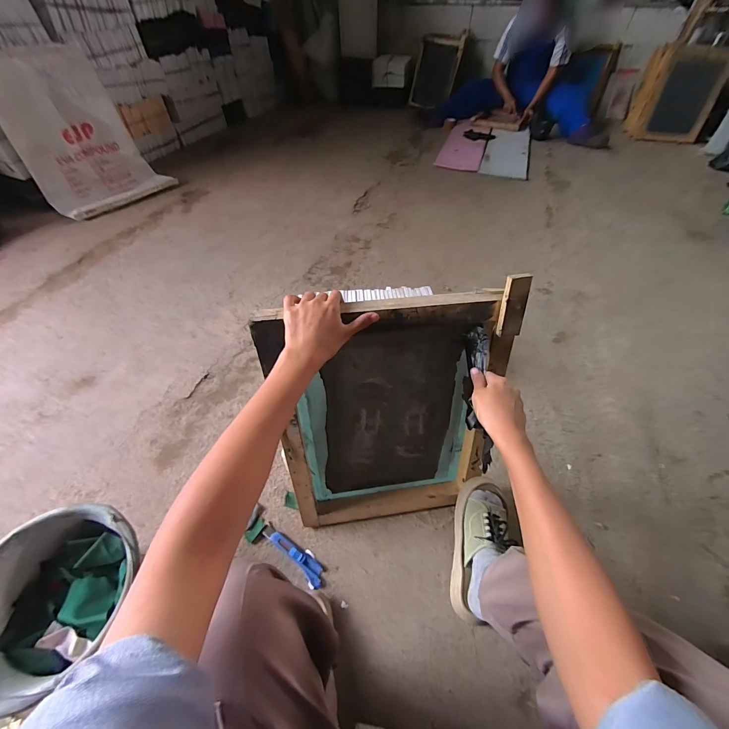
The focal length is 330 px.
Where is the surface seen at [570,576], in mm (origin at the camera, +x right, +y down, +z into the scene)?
(174, 179, 277)

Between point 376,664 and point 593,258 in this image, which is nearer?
point 376,664

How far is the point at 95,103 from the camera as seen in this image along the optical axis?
1599mm

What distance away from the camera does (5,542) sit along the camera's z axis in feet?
1.705

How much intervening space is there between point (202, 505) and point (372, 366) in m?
0.322

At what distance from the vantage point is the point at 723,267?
1.155 m

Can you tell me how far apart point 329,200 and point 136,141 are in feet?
4.190

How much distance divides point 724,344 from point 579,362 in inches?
19.61

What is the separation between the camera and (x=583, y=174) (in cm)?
196.9

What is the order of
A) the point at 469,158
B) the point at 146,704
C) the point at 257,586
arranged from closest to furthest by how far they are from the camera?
the point at 146,704 → the point at 257,586 → the point at 469,158

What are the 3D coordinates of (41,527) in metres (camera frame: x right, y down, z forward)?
(-0.540, 0.273, 0.545)

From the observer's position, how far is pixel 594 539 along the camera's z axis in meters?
0.676

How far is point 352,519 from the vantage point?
67.9 centimetres

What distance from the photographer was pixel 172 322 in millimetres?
1035

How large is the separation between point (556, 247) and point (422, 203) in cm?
67.0

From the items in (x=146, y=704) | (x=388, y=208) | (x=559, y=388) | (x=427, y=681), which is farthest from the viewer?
(x=388, y=208)

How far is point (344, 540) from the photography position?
0.672 m

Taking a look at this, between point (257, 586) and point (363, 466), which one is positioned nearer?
point (257, 586)

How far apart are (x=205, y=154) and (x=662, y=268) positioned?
2.502m

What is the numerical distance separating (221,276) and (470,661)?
131.8cm

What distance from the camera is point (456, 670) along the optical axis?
1.799 feet

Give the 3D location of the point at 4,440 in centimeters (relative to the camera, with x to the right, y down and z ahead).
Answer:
(-88.1, 18.6, 79.9)

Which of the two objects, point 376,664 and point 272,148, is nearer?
point 376,664
